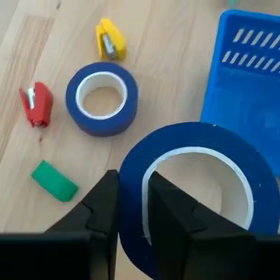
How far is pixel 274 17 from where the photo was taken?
19.3cm

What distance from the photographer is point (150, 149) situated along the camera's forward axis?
10.4 cm

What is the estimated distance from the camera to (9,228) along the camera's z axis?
0.202m

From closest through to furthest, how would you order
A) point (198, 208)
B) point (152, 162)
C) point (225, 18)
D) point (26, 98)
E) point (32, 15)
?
point (198, 208)
point (152, 162)
point (225, 18)
point (26, 98)
point (32, 15)

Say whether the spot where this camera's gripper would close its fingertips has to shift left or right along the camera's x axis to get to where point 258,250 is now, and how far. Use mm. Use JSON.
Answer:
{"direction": "right", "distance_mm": 21}

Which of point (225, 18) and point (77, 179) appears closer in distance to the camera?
point (225, 18)

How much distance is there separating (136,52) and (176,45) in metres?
0.039

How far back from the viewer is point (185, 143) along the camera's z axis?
106 millimetres

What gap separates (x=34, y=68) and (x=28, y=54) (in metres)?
0.018

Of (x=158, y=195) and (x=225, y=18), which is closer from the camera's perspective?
(x=158, y=195)

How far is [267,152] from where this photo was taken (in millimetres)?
226

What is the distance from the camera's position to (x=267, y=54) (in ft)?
0.728

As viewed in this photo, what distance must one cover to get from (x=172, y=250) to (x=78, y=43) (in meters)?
0.227

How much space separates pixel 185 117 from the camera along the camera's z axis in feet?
0.762

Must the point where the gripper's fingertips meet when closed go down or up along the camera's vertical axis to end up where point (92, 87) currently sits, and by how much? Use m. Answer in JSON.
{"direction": "up", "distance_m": 0.067}

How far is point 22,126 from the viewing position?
0.224 meters

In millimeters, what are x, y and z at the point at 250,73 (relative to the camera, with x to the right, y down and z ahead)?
(99, -61, 243)

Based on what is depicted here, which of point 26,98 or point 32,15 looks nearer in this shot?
point 26,98

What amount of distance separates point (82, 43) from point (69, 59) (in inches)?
0.85

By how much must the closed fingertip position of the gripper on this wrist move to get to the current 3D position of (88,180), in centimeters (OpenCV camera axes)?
(-4.2, 1.6, 10.5)

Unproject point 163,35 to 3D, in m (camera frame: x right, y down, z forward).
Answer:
(0.023, -0.103, 0.252)

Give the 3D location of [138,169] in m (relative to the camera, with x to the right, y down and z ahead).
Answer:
(-0.001, 0.012, 0.101)

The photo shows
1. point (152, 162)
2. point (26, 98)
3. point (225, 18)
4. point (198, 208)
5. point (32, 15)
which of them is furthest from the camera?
point (32, 15)

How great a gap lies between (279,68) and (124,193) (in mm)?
201

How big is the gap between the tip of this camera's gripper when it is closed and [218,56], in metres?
0.123

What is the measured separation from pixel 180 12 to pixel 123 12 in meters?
0.057

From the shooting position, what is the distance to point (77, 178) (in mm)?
215
